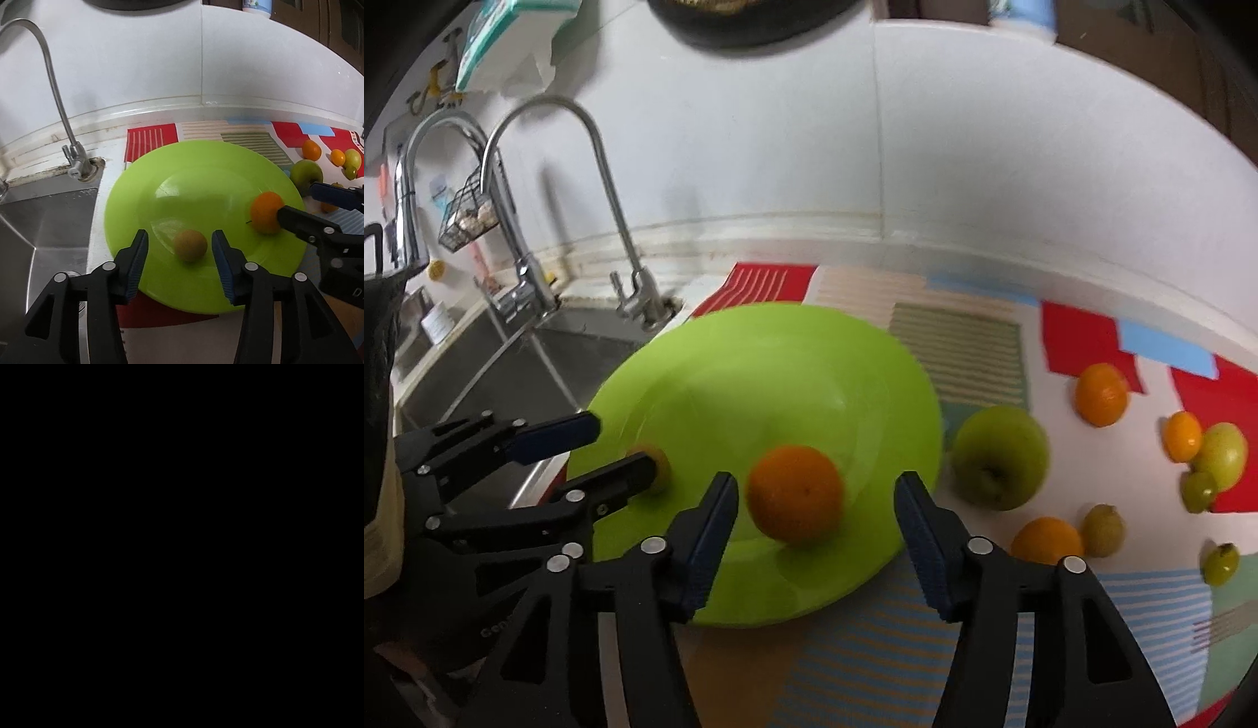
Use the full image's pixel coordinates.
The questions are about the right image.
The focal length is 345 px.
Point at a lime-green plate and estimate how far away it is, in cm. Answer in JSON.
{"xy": [711, 381], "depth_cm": 22.6}
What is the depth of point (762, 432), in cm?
19.4
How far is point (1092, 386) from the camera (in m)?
0.162
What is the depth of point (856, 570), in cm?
12.2
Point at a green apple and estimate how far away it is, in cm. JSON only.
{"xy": [1002, 456], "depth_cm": 12.8}
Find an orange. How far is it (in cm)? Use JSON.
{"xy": [796, 494], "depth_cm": 12.9}
